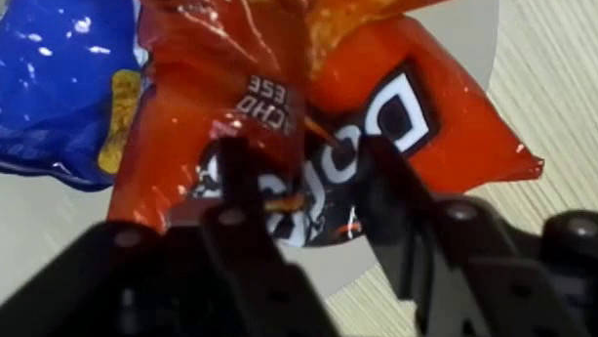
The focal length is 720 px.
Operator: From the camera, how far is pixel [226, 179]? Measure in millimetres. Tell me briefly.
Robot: From the viewpoint of this photo, pixel [226, 179] is 147mm away.
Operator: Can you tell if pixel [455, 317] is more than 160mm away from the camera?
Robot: no
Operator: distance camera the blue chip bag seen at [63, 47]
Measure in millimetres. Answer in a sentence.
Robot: The camera depth at the blue chip bag seen at [63, 47] is 196mm.
